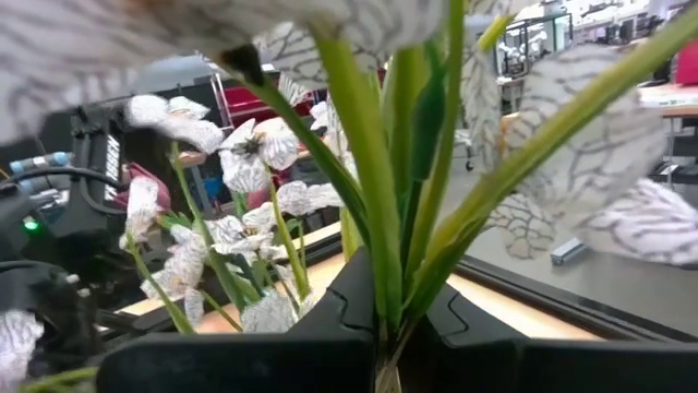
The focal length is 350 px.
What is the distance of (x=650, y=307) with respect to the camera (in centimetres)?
160.1

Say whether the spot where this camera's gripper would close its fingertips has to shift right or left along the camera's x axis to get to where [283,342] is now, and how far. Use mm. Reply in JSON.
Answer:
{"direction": "left", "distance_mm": 17}

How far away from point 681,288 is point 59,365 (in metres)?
2.312

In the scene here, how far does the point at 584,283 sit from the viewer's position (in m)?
1.851

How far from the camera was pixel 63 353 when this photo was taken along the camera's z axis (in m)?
0.245

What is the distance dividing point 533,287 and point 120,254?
0.542 m

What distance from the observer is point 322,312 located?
0.065 meters

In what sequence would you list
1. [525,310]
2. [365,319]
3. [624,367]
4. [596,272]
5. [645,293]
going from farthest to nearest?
[596,272] → [645,293] → [525,310] → [365,319] → [624,367]

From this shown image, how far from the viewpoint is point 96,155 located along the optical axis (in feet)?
1.356

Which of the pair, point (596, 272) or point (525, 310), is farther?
point (596, 272)

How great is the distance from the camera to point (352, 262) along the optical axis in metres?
0.090

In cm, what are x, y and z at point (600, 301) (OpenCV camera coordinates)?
(121.7, 50.3, 169.7)

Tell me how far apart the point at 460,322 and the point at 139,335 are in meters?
0.724

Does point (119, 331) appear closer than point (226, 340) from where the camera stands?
No

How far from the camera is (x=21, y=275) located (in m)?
0.227

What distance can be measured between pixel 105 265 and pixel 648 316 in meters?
2.040

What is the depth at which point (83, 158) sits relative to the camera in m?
0.405

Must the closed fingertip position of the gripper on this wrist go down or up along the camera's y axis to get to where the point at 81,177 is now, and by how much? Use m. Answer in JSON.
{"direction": "up", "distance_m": 0.042}

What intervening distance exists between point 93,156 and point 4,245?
0.195m

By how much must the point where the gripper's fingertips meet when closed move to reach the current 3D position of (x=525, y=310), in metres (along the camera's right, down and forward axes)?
(0.241, 0.143, 0.394)

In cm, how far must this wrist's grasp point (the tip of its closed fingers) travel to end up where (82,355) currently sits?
27.3

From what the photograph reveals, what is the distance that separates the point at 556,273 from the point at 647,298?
0.409 metres

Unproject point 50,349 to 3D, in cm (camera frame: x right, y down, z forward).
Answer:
(-20.4, 10.3, 23.8)

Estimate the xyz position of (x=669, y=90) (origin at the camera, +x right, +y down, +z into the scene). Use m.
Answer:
(1.600, -0.544, 1.750)

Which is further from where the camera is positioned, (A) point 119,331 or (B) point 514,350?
(A) point 119,331

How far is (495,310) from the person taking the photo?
519mm

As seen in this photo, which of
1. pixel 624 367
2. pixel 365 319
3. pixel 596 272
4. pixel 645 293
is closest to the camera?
pixel 624 367
